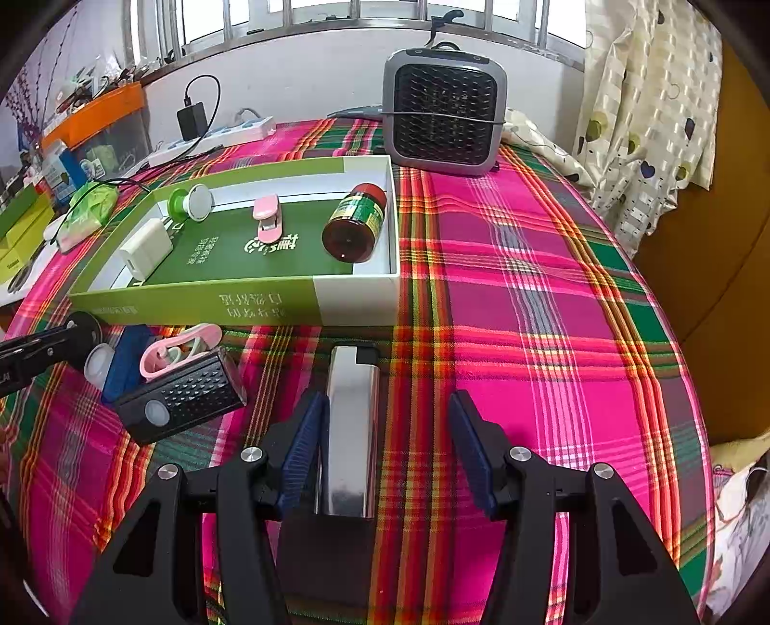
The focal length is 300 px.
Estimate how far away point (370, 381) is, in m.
0.122
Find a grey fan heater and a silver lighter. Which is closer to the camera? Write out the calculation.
Grey fan heater: pixel (445, 120), depth: about 21.9 cm
Silver lighter: pixel (352, 433), depth: about 10.9 cm
Depths: 10.9 < 21.9
Closer: silver lighter
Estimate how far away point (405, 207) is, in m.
0.221
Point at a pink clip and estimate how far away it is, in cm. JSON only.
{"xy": [181, 354], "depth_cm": 12.3}
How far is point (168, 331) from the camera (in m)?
0.144
